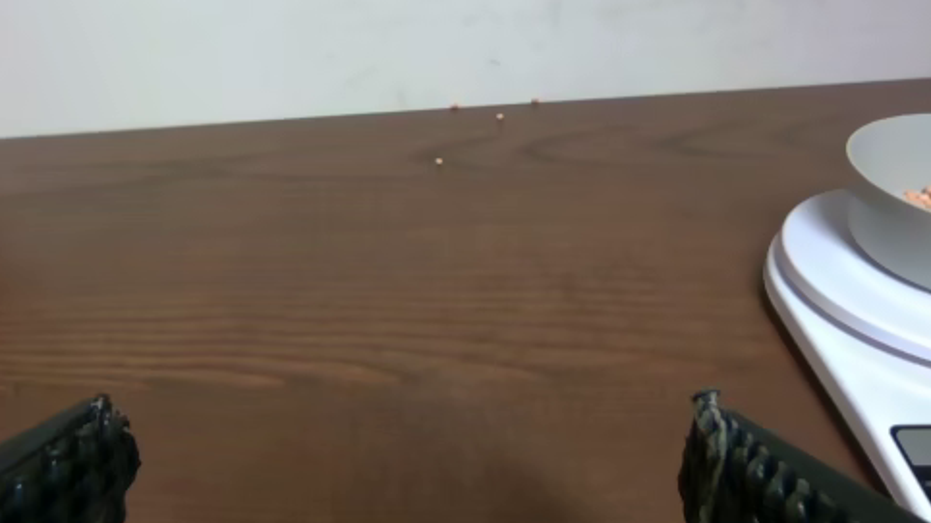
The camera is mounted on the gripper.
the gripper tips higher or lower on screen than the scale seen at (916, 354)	lower
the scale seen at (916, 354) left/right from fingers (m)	0.218 right
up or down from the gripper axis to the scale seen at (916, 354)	down
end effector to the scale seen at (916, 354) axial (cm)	14.5
